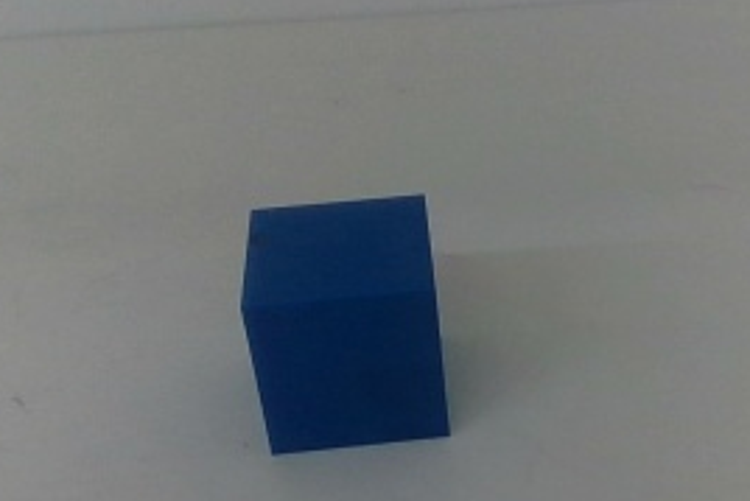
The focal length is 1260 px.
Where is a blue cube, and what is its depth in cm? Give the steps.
Pixel: (345, 320)
Opposite edges: (329, 204), (354, 447)
Apparent size = √((354 - 329)² + (447 - 204)²) = 244 px
Physical size ≈ 6.9 cm
Depth = focal length · physical size / apparent size = 1260 · 6.9 / 244 = 35.6 cm
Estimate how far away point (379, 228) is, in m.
0.35
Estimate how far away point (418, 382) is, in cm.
34.4
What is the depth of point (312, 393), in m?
0.34
